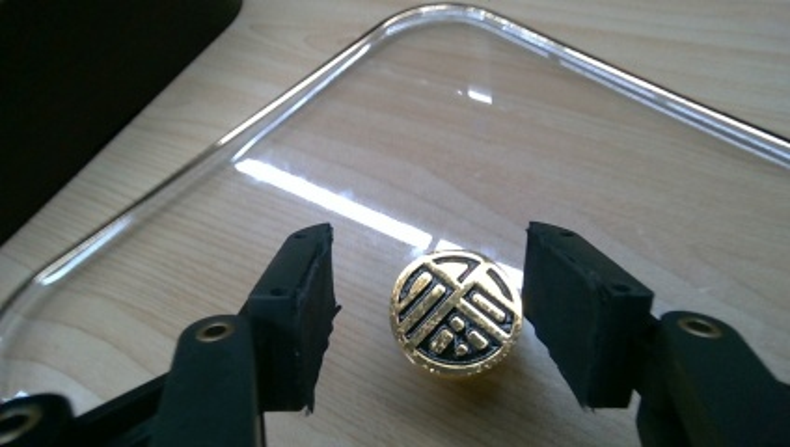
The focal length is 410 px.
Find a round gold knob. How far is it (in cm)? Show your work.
Location: (457, 300)
Opposite edges: (455, 252), (455, 377)
Apparent span = 377 − 252 = 125 px
Actual span ≈ 3.2 cm
Depth = focal length × actual span / apparent span = 410 × 3.2 / 125 = 10.5 cm
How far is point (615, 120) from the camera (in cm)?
16.1
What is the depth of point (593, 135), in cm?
15.9
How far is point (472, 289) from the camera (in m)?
0.107
